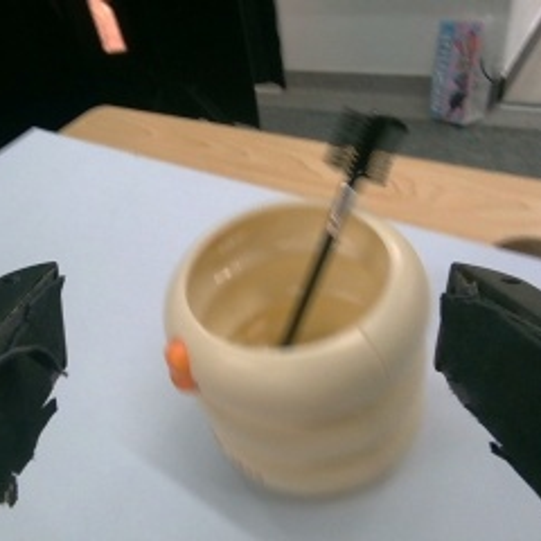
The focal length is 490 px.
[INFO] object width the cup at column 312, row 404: 9.2 centimetres
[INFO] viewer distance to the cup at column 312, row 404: 16.3 centimetres
